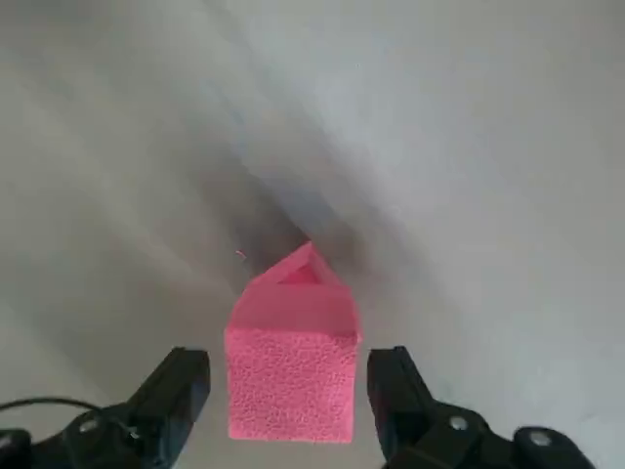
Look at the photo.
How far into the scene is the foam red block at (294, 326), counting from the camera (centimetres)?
About 17.4 cm.

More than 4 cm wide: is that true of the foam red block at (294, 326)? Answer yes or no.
Yes.

